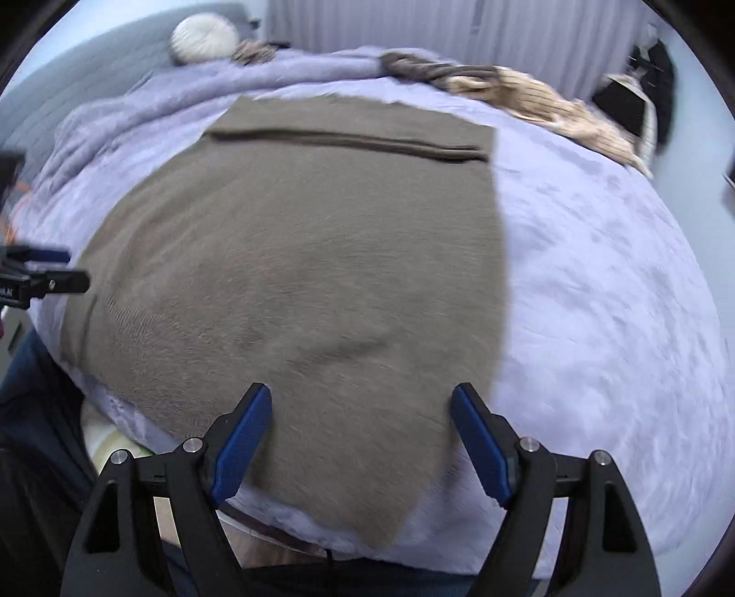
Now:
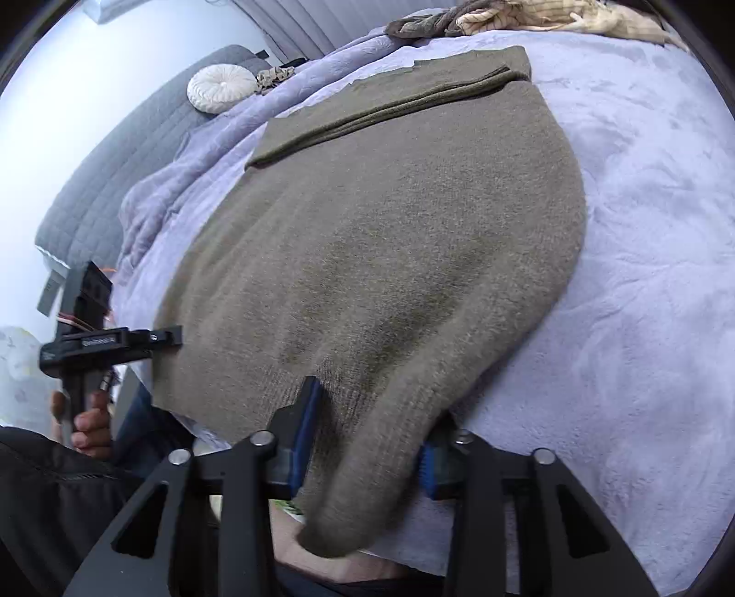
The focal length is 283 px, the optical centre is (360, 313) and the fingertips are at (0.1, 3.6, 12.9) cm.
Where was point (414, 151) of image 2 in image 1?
[378, 192]
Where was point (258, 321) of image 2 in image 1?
[211, 300]
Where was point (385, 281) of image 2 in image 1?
[345, 302]
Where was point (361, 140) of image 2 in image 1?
[328, 158]
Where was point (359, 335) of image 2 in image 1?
[319, 340]
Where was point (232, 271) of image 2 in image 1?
[178, 240]
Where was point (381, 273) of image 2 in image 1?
[341, 295]
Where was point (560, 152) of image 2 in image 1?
[499, 242]
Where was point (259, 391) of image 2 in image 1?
[207, 368]
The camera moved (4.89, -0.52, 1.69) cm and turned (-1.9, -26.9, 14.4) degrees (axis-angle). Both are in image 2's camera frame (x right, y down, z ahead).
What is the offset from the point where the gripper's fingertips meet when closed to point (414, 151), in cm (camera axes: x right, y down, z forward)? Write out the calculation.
Same point in image 1: (378, 192)
Lens distortion: too large to triangulate
Depth ≈ 17.6 cm
Right of the camera ≈ 3.9 cm
Down from the camera ≈ -11.6 cm
Offset = (right, down, depth) - fingertips = (3.9, -11.6, 17.6) - (0.1, 3.6, 12.9) = (3.8, -15.2, 4.7) cm
Is that point where the fingertips would close? no
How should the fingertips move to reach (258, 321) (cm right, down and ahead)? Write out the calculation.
Same point in image 1: (211, 300)
Lens distortion: too large to triangulate
Depth ≈ 16.2 cm
Right of the camera ≈ -6.1 cm
Down from the camera ≈ 0.5 cm
Offset = (right, down, depth) - fingertips = (-6.1, 0.5, 16.2) - (0.1, 3.6, 12.9) = (-6.2, -3.1, 3.3) cm
Is that point where the fingertips would close? no
